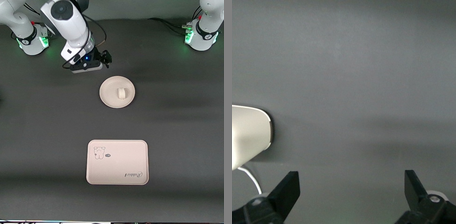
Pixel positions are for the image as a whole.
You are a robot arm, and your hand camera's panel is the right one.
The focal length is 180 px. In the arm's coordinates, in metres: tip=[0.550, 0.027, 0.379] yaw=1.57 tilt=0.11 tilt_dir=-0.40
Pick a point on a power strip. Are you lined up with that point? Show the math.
Power strip: at (239, 135)
Spot straight below the gripper: (366, 110)
Offset right in the image: about -0.290 m
Offset up in the image: about -0.030 m
Image right, in the arm's axes = (cos(yaw), sin(yaw)) = (cos(1.57), sin(1.57)) = (0.001, 1.000)
Image up, in the arm's axes = (-sin(yaw), cos(yaw)) = (-1.000, 0.001)
Move = offset right * image right + offset up * image up = -0.290 * (0.001, 1.000) + (-0.030) * (-1.000, 0.001) = (0.030, -0.290) m
Target = tip + move = (0.550, 0.027) + (0.030, -0.290) = (0.580, -0.263) m
Distance to move = sqrt(0.030^2 + (-0.290)^2) = 0.292 m
Lined up (within 0.02 m)? 0.292 >= 0.02, so no
